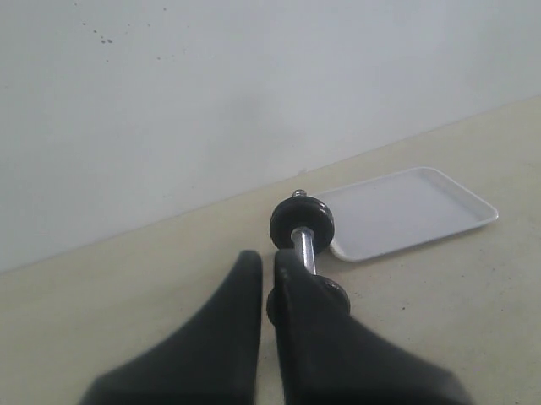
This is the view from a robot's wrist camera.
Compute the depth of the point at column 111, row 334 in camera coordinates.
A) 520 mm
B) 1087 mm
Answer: A
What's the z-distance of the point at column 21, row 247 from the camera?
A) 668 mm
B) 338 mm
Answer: A
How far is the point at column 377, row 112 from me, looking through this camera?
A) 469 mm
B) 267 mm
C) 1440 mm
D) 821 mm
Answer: D
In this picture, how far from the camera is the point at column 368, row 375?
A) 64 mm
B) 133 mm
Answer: A
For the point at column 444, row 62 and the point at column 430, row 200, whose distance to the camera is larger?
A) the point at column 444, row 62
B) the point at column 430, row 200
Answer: A
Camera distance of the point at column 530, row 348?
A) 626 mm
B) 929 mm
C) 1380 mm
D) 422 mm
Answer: D
